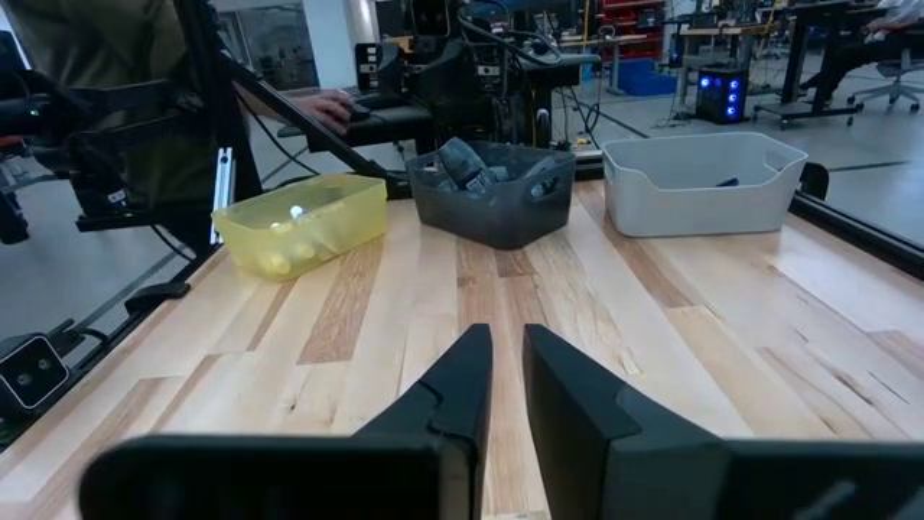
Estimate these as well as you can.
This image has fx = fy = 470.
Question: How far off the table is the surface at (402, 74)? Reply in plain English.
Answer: It's 18.9 cm up.

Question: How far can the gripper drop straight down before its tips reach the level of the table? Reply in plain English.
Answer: I'd estimate 16.8 cm.

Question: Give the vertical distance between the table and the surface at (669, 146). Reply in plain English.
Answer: It's 7.0 cm up.

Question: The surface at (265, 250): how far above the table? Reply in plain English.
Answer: It's 3.8 cm up.

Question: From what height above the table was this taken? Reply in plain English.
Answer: The camera is at 23.5 cm.

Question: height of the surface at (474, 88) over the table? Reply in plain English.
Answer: Its height is 16.7 cm.

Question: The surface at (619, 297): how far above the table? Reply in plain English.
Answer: It's 0.0 cm up.

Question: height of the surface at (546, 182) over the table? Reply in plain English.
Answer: Its height is 6.4 cm.

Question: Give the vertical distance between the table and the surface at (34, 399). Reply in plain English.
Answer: Its height is 1.6 cm.

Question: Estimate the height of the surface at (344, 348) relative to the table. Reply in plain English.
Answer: It's 0.0 cm up.

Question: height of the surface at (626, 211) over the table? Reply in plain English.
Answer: Its height is 3.1 cm.

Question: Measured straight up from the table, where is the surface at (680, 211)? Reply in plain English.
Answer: Its height is 3.2 cm.

